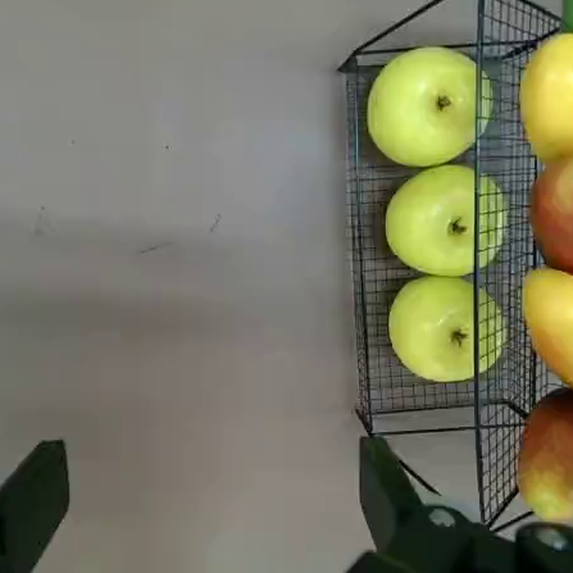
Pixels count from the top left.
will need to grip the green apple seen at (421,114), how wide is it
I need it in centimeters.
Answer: 9.4 centimeters
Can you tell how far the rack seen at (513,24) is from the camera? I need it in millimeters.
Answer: 517 millimeters
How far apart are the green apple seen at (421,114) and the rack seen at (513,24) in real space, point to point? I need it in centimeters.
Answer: 18.7 centimeters
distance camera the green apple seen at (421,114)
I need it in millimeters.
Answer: 443 millimeters
